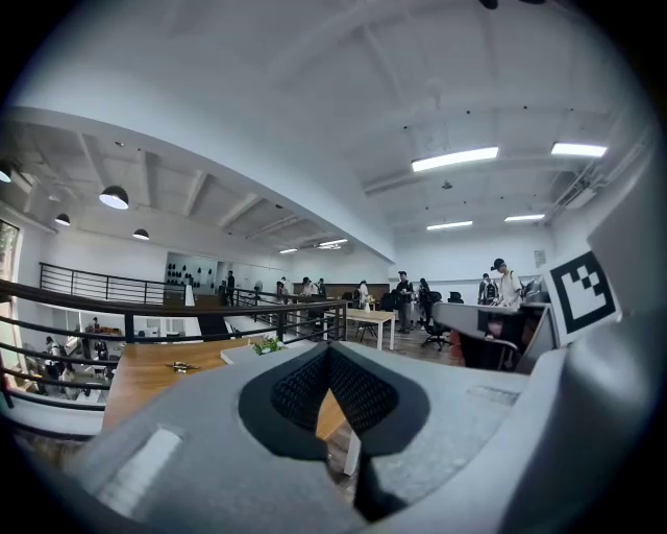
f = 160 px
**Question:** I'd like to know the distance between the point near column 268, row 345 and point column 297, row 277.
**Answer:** 684 centimetres

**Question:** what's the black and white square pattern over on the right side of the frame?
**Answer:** It's a printed fiducial marker, like an AprilTag or ArUco tag.

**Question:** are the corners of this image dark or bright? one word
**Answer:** Dark

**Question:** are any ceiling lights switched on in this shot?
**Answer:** Yes, several ceiling lights are on.

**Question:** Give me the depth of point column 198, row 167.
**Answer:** 108 centimetres

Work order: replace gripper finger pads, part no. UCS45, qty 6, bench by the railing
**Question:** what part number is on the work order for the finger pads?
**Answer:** Part no. UCS45

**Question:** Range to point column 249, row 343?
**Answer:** 105 centimetres

